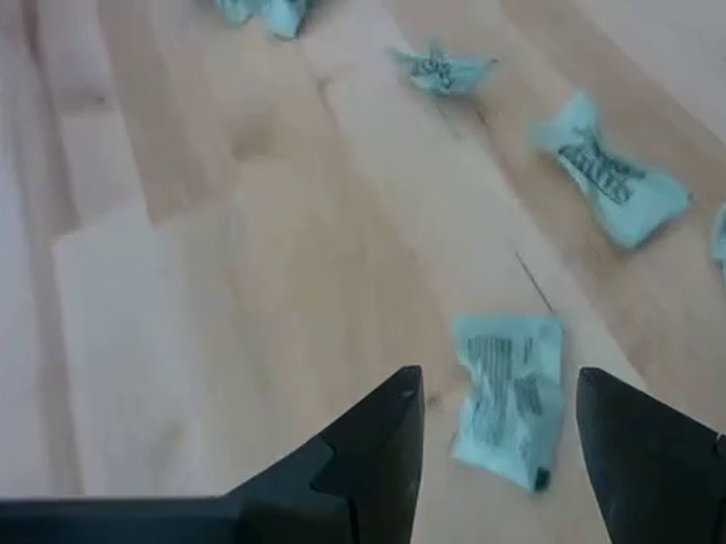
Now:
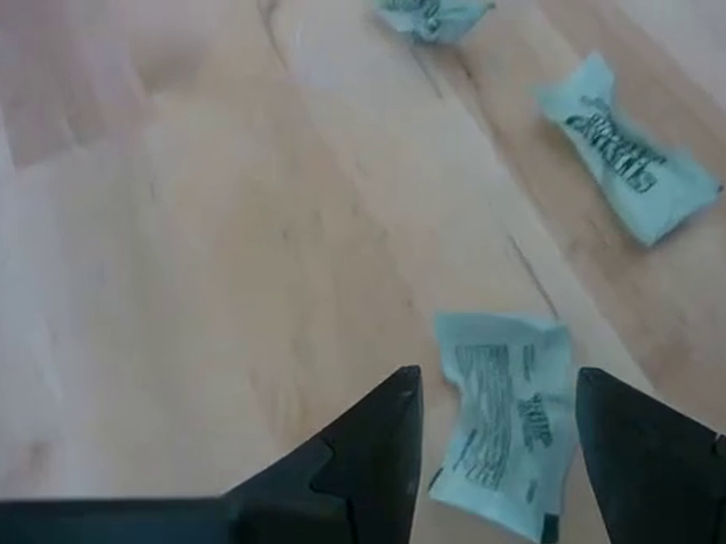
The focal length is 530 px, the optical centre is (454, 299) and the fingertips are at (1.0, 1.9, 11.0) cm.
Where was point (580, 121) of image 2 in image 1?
[570, 149]
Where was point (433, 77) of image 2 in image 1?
[452, 123]
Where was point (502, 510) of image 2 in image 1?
[502, 464]
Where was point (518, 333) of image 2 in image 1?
[519, 328]
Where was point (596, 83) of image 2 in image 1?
[584, 116]
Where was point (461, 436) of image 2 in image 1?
[470, 407]
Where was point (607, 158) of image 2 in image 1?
[593, 178]
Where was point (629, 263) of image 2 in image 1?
[615, 265]
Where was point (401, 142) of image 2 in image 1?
[427, 180]
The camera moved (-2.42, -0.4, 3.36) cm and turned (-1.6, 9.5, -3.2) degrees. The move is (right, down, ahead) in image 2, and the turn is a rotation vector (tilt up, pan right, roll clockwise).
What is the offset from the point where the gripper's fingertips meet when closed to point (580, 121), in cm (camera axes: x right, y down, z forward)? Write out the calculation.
Match in image 1: (570, 149)
Lens distortion: small
With the camera's turn undone = (570, 149) rotated by (1.6, -9.5, 3.2) degrees = (489, 141)
Shift in x = 489 - 580 = -91 px
Pixels from centre = 489 - 454 = 35 px
Depth = (focal length * move right - pixels from centre * move ahead) / shift = (530 * (-2.42) - 35 * 3.36) / (-91) = (-1282.6 - 117.6) / (-91) = -1400.2 / (-91) = 15.4 cm
Right of the camera = (x - centre x) * depth / focal length = (580 - 454) * 15.4 / 530 = 3.7 cm
Down from the camera = (y - centre y) * depth / focal length = (121 - 299) * 15.4 / 530 = -5.2 cm
From the fingertips = (right, down, depth) - fingertips = (3.7, -5.2, 15.4) - (1.0, 1.9, 11.0) = (2.7, -7.1, 4.4) cm
Is that point where the fingertips would close? no
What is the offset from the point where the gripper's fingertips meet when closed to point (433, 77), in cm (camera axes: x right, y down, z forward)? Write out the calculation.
Match in image 1: (452, 123)
Lens distortion: small
With the camera's turn undone = (452, 123) rotated by (1.6, -9.5, 3.2) degrees = (373, 102)
Shift in x = 373 - 433 = -60 px
Pixels from centre = 373 - 454 = -81 px
Depth = (focal length * move right - pixels from centre * move ahead) / shift = (530 * (-2.42) - (-81) * 3.36) / (-60) = (-1282.6 - (-272.16)) / (-60) = -1010.44 / (-60) = 16.8 cm
Right of the camera = (x - centre x) * depth / focal length = (433 - 454) * 16.8 / 530 = -0.7 cm
Down from the camera = (y - centre y) * depth / focal length = (77 - 299) * 16.8 / 530 = -7.0 cm
From the fingertips = (right, down, depth) - fingertips = (-0.7, -7.0, 16.8) - (1.0, 1.9, 11.0) = (-1.7, -8.9, 5.8) cm
Is that point where the fingertips would close? no
